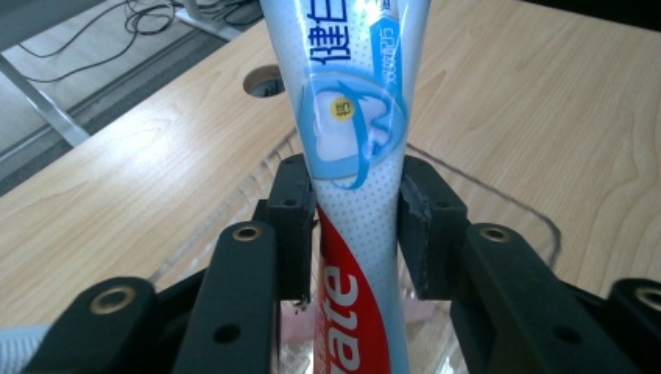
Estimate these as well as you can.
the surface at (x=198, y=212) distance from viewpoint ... 10 in
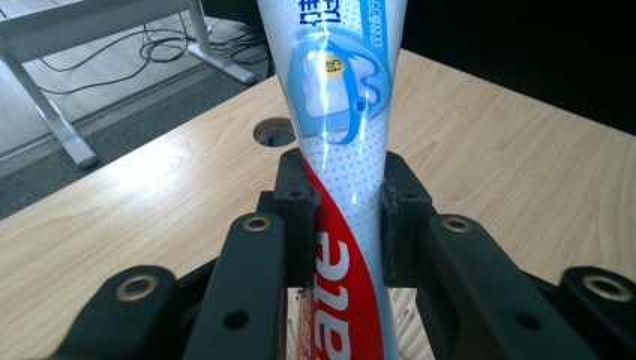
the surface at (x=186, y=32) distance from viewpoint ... 68 in
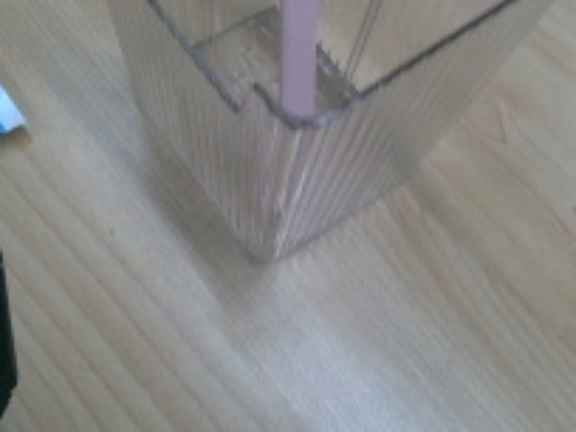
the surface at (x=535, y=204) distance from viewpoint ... 10 in
